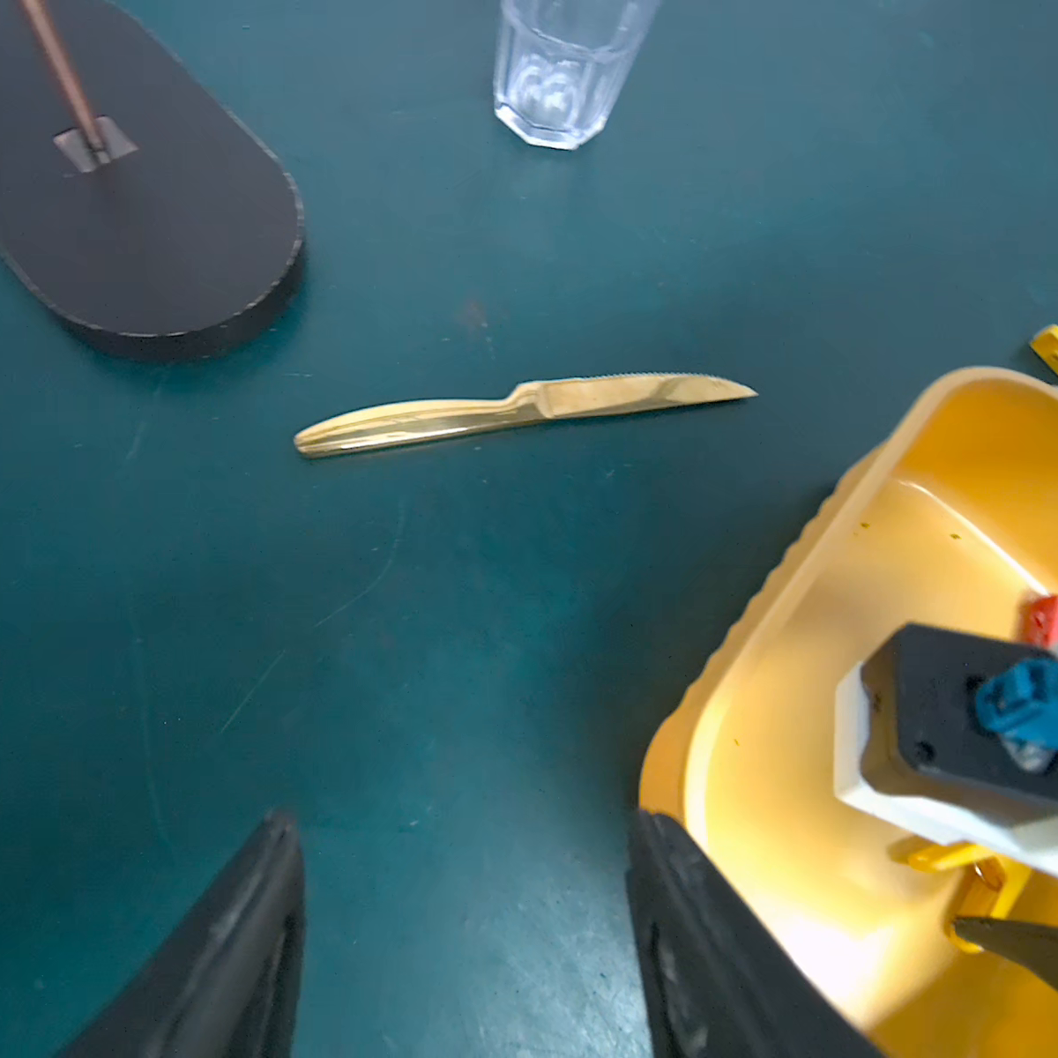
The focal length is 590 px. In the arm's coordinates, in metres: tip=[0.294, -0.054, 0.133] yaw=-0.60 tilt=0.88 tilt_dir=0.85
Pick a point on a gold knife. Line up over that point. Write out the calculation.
Gold knife: pixel (614, 394)
Going straight down, the gripper lands at: (422, 818)
Error right in the picture ≈ 0.084 m
Error up in the picture ≈ 0.169 m
Picture right, in the arm's axes = (cos(yaw), sin(yaw)) = (cos(-0.60), sin(-0.60)) = (0.825, -0.565)
Picture up, in the arm's axes = (-sin(yaw), cos(yaw)) = (0.565, 0.825)
Move = error right × picture right + error up × picture up = 0.084 × (0.825, -0.565) + 0.169 × (0.565, 0.825) = (0.165, 0.092) m
Goal = tip + move = (0.294, -0.054) + (0.165, 0.092) = (0.459, 0.038) m
Length of the move = √(0.165² + 0.092²) = 0.189 m
Lined up before the move (within 0.02 m)? 0.189 ≥ 0.02, so no
